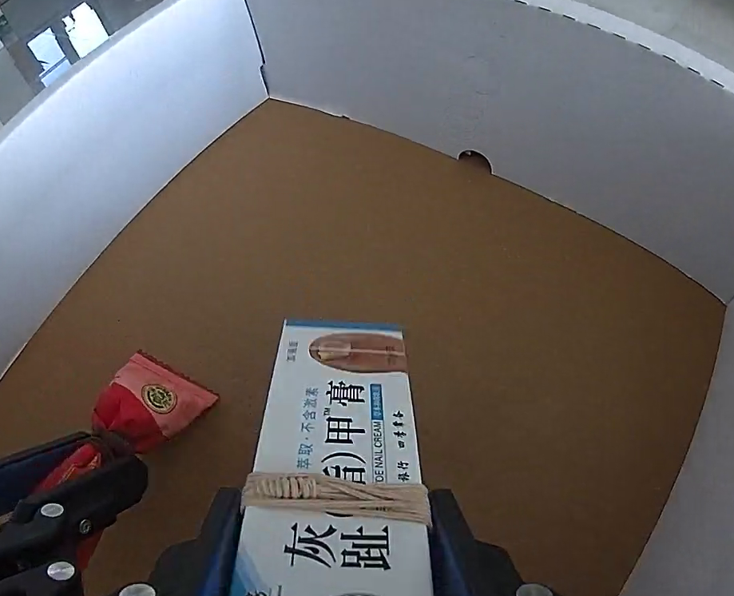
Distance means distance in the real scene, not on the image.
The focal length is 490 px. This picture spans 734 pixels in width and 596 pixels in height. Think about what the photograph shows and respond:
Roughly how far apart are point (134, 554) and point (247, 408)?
0.233 ft

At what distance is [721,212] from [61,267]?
289 mm

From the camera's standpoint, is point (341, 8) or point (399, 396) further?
point (341, 8)

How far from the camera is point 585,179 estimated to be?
0.192 meters

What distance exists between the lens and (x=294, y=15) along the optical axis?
212mm

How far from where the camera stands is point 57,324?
206 mm

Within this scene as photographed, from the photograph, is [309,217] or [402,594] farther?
[309,217]

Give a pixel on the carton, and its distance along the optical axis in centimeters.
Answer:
(338, 548), 9.1 centimeters

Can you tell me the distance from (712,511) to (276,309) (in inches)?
6.74

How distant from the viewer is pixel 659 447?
0.152 metres

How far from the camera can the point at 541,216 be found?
0.208 meters

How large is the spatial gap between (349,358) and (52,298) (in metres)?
0.166

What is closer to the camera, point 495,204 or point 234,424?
point 234,424

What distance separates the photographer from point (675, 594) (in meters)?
0.097

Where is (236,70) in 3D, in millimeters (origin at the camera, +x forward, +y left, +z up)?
(244, 67, 126)

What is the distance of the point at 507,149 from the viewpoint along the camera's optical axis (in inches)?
8.15

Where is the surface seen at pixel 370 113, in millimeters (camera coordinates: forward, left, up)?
(241, -3, 95)

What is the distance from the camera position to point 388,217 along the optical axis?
21.4 centimetres
